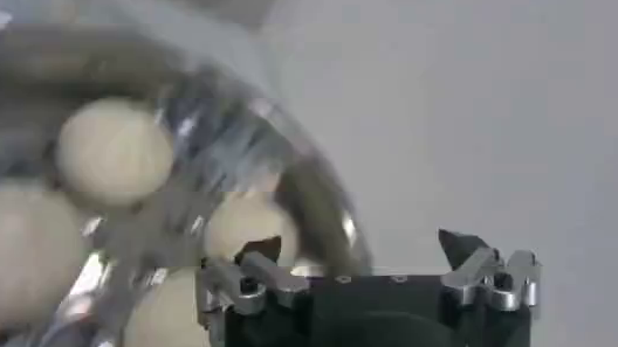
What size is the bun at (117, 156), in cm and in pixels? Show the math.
Physical span ≈ 7.5 cm
Edges: (82, 107), (145, 195)
Span in pixels = √((145 − 82)² + (195 − 107)²) = 108 px
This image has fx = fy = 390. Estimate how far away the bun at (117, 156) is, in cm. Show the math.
Distance from the camera = focal length × physical span ÷ span in pixels = 390 × 7.5 ÷ 108 = 27.1 cm
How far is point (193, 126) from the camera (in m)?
0.340
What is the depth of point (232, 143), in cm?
35.2
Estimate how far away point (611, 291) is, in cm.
32.9
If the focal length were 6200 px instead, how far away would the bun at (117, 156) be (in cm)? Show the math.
Distance from the camera = focal length × physical span ÷ span in pixels = 6200 × 7.5 ÷ 108 = 430.6 cm
